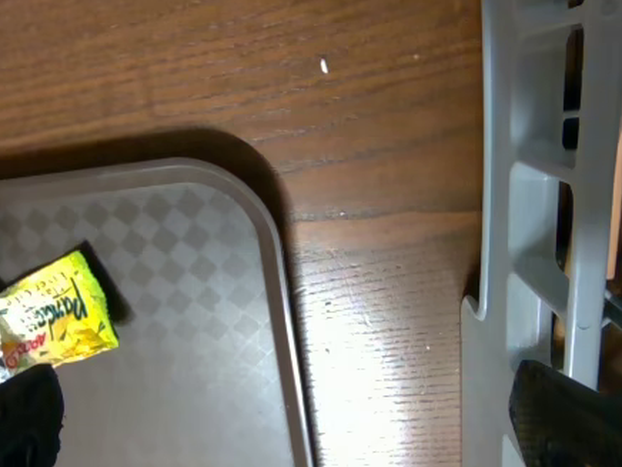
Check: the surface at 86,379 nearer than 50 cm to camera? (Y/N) Y
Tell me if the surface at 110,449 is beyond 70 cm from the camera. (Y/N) N
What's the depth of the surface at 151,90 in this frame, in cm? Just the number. 22.1
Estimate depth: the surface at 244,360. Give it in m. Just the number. 0.259
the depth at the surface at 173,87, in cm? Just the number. 22.0
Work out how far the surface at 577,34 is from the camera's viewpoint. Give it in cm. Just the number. 14.9
